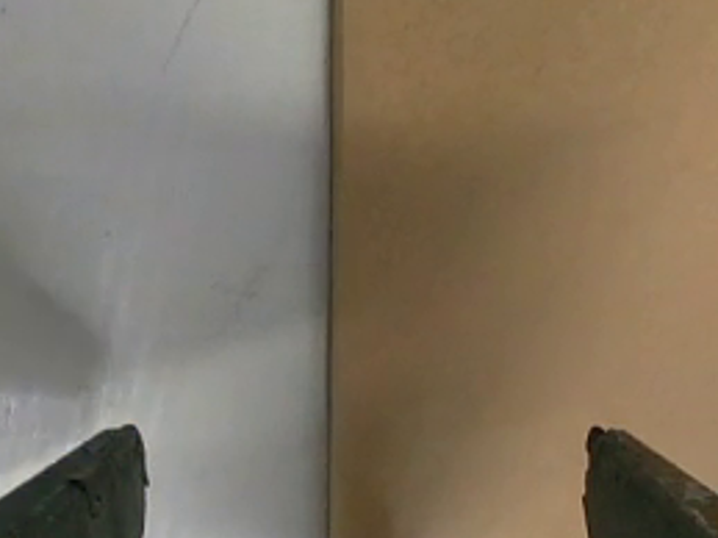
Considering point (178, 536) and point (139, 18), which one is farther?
point (178, 536)

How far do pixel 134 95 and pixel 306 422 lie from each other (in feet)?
0.255

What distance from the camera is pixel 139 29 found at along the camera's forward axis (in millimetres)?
116

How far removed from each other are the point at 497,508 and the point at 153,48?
17.0 cm

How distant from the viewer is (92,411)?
148 millimetres

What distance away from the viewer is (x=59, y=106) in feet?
0.381

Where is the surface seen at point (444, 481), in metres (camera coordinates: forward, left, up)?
(0.230, -0.018, -0.045)

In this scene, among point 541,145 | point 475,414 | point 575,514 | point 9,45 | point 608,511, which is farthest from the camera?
point 575,514

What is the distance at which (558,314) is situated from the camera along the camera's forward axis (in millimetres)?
213

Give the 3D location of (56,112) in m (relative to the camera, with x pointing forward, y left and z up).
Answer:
(0.116, 0.032, 0.016)

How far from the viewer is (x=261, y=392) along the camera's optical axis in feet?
0.554

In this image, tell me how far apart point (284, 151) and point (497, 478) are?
0.429 feet

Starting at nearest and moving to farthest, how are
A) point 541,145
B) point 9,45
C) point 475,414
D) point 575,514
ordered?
point 9,45, point 541,145, point 475,414, point 575,514

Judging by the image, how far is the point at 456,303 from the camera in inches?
7.42

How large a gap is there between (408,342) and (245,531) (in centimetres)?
4.5

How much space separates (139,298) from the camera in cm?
14.1

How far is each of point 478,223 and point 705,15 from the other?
51mm

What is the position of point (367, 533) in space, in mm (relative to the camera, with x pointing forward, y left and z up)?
(223, -2, -55)

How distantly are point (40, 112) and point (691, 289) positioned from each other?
0.173m

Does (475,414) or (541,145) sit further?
(475,414)

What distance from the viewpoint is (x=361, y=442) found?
0.199 meters

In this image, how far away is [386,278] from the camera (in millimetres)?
171

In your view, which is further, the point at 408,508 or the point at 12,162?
the point at 408,508
